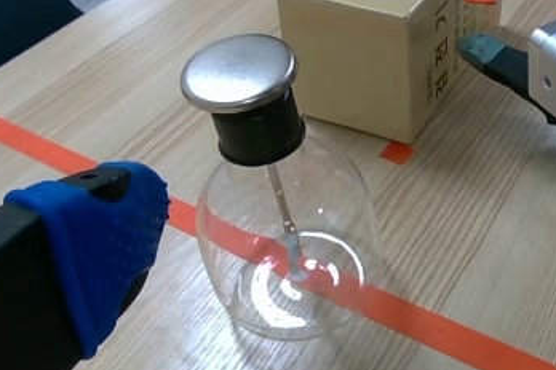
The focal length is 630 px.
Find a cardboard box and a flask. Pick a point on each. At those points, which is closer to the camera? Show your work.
Cardboard box: at (377, 56), depth ≈ 40.5 cm
Flask: at (288, 232), depth ≈ 29.8 cm
Compare the depths: 29.8 < 40.5
Closer to the camera: flask
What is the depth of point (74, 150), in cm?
47.7
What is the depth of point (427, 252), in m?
0.377
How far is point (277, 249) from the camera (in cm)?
30.0
